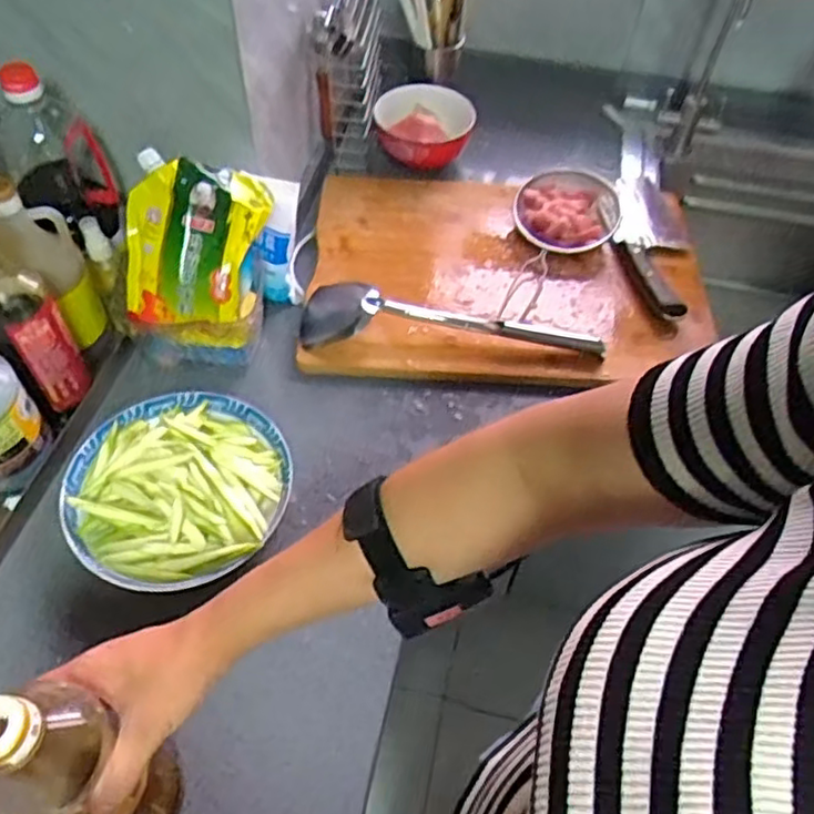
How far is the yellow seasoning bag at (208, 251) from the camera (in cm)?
73.1
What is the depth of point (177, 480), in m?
0.65
